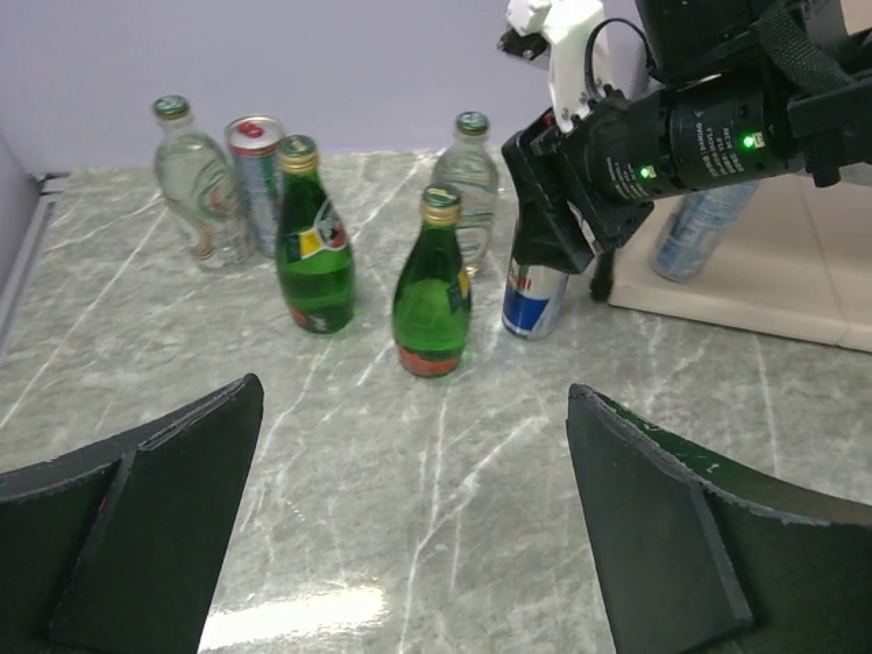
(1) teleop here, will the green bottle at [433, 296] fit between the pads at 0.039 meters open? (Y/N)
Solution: N
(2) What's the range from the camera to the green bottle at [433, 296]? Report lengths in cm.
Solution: 39.8 centimeters
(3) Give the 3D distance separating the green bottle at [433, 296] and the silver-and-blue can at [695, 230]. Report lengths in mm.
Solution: 263 millimeters
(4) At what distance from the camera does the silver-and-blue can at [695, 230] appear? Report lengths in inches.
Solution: 19.1 inches
